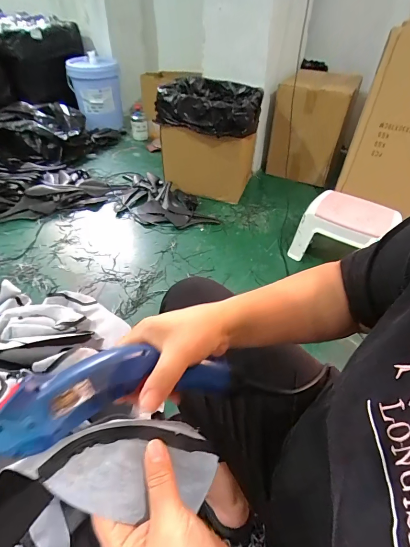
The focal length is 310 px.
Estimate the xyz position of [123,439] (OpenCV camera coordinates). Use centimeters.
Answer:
(-6.5, 13.3, 25.1)

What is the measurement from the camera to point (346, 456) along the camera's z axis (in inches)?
8.85

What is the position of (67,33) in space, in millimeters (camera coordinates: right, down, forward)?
(-761, -1329, 1741)

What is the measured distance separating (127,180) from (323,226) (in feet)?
3.256

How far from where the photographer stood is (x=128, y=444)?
0.820 ft

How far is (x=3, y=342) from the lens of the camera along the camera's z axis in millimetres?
765

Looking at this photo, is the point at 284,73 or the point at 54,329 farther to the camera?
the point at 284,73

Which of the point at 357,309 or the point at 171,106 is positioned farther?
the point at 171,106

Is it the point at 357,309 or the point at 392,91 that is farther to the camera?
the point at 392,91

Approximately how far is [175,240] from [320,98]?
0.902 meters

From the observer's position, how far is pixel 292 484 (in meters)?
0.297

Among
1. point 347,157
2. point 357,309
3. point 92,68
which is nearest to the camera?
point 357,309

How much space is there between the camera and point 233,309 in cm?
31.9

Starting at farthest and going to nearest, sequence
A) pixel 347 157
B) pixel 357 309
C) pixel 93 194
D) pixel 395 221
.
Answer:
pixel 93 194 > pixel 347 157 > pixel 395 221 > pixel 357 309

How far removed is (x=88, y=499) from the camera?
22.3cm

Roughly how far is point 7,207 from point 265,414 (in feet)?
4.346

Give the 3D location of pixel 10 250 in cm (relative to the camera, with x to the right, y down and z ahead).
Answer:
(-71.4, -8.5, 115.2)

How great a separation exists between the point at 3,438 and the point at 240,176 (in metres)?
1.344

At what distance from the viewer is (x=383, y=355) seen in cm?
23.4

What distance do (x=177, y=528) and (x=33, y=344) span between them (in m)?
0.705

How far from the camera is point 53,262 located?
1130 millimetres

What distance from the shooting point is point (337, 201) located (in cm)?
109.0

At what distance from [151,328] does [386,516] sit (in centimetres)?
21.2
